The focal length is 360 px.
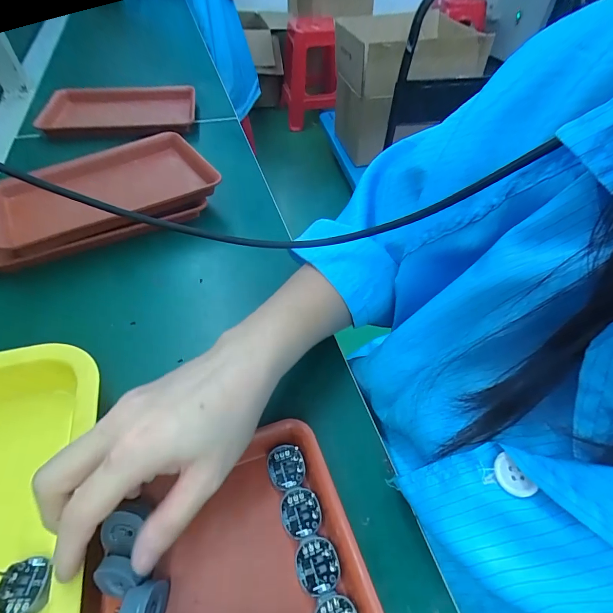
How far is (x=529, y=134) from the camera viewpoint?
0.197m

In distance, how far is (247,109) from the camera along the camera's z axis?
2.103 m

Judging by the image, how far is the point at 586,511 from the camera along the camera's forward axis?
0.141 m

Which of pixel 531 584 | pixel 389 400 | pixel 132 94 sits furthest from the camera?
pixel 132 94

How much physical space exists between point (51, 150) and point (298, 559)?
2.254 feet

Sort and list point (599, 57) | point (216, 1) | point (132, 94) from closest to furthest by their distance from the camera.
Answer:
1. point (599, 57)
2. point (132, 94)
3. point (216, 1)

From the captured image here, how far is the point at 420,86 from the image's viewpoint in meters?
1.136

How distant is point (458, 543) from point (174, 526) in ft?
0.477

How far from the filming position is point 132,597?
19.1cm

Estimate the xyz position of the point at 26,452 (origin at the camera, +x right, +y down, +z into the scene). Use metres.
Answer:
(-0.191, 0.100, 0.245)

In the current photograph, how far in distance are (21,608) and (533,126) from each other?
382mm

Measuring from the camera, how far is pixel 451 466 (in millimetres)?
192

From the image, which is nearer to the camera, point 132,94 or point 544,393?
point 544,393

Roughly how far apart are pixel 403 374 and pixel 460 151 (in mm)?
153

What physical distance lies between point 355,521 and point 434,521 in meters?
0.064

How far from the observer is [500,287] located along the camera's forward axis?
0.191m

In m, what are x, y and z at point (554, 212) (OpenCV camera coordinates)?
(0.122, -0.046, 0.177)

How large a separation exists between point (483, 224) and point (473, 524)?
0.169m

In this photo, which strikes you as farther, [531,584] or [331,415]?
[331,415]

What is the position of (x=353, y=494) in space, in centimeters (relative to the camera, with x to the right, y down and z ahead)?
(3.2, 13.0, 24.9)

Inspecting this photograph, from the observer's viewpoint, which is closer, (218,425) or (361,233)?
(218,425)

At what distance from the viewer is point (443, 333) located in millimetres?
225

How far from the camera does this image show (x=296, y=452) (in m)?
0.253
